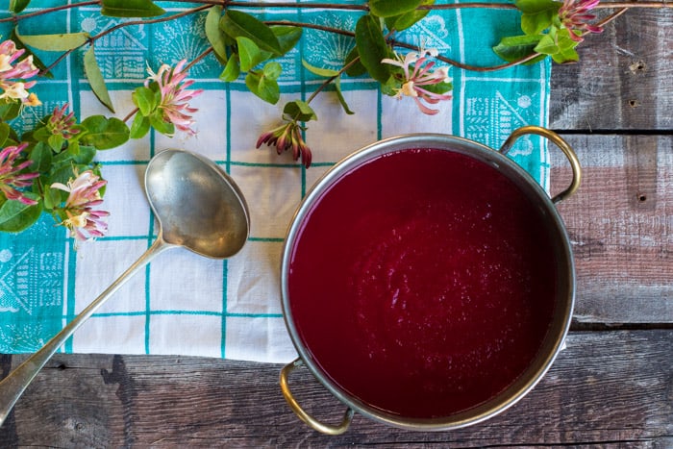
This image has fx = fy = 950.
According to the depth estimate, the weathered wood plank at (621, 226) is 79.8 centimetres from the camera.
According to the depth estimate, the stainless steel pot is 71.1 centimetres from the camera.
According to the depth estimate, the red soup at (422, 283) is 71.1 centimetres from the camera.
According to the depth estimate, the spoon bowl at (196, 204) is 75.9 centimetres from the camera.
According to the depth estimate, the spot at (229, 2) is 75.2 centimetres from the camera.
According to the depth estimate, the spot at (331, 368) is 71.8 centimetres from the camera.
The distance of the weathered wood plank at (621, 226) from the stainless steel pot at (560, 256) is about 11.5 centimetres.
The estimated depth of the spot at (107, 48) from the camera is 76.9 centimetres.
